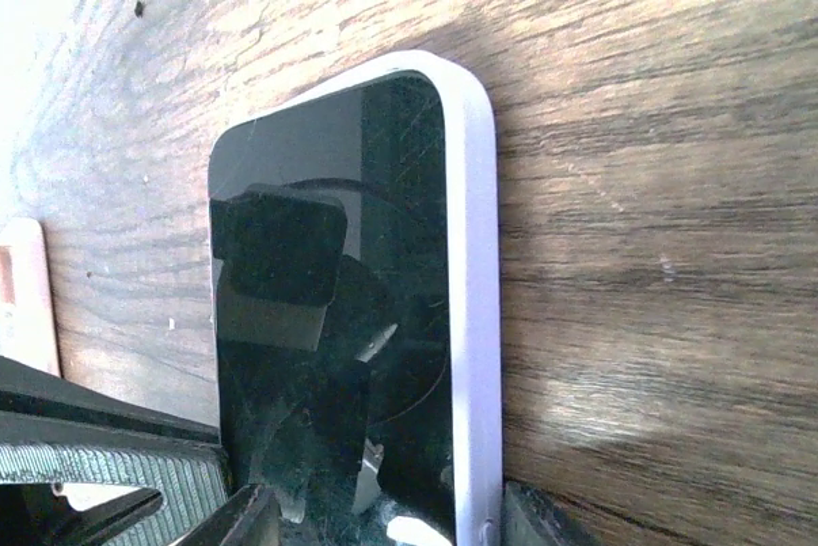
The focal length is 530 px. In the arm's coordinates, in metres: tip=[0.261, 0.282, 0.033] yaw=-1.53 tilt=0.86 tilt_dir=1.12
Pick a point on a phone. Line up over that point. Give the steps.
Phone: at (354, 204)
Going straight down, the gripper lands at: (393, 515)
Error right in the picture: about -0.009 m
Error up in the picture: about 0.056 m
Picture right, in the arm's axes = (cos(yaw), sin(yaw)) = (cos(-1.53), sin(-1.53)) = (0.041, -0.999)
Picture up, in the arm's axes = (-sin(yaw), cos(yaw)) = (0.999, 0.041)
Move = error right * picture right + error up * picture up = -0.009 * (0.041, -0.999) + 0.056 * (0.999, 0.041) = (0.056, 0.011) m
New position = tip + move = (0.261, 0.282) + (0.056, 0.011) = (0.317, 0.293) m
Length of the move = sqrt(0.056^2 + 0.011^2) = 0.057 m
Lined up already (within 0.02 m)? 0.057 >= 0.02, so no
